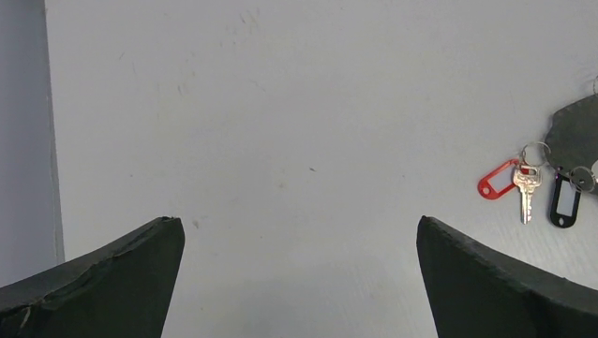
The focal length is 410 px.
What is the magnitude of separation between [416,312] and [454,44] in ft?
0.86

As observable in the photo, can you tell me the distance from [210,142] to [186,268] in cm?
13.7

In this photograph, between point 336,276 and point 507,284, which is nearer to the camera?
point 507,284

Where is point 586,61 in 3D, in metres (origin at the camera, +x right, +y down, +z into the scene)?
(0.266, -0.100, 0.373)

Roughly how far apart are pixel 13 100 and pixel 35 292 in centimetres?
54.0

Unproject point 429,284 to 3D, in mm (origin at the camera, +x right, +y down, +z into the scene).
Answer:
(43, 38, 132)

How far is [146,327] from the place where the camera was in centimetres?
11.6

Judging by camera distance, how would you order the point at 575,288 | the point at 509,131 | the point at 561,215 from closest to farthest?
the point at 575,288
the point at 561,215
the point at 509,131

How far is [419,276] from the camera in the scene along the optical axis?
36.3 cm

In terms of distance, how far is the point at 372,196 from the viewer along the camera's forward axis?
1.286 feet

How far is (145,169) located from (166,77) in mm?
115

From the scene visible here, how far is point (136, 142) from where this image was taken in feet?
1.57

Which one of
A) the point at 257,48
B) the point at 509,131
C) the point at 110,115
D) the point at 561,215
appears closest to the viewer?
the point at 561,215

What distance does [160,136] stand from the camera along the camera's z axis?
47.1cm

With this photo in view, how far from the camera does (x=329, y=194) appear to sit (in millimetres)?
403

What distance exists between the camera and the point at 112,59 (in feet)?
1.72

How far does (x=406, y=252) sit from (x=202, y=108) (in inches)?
10.68

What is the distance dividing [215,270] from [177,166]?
0.408ft

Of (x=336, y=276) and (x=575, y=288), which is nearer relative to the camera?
(x=575, y=288)

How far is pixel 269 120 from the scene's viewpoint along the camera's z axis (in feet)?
1.44

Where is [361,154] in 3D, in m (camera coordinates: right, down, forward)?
(0.062, -0.014, 0.405)

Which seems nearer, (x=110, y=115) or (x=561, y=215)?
(x=561, y=215)

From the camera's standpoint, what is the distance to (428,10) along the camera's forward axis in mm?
426
